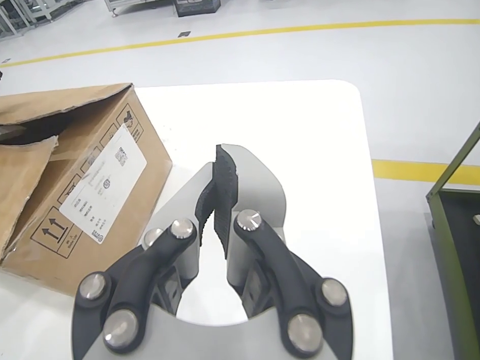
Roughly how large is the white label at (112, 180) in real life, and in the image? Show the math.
True span ≈ 12.2 cm
Edge pixels: (79, 226), (138, 146)
Span in the image = sqrt((138 - 79)^2 + (226 - 146)^2) = 99 px
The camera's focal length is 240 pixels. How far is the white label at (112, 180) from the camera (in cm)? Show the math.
Distance = focal length * true span / span in the image = 240 * 12.2 / 99 = 29.6 cm
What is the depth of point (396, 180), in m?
0.964
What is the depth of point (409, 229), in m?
0.836
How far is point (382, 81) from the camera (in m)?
1.361
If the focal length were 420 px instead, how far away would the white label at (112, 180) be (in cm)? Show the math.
Distance = focal length * true span / span in the image = 420 * 12.2 / 99 = 51.8 cm
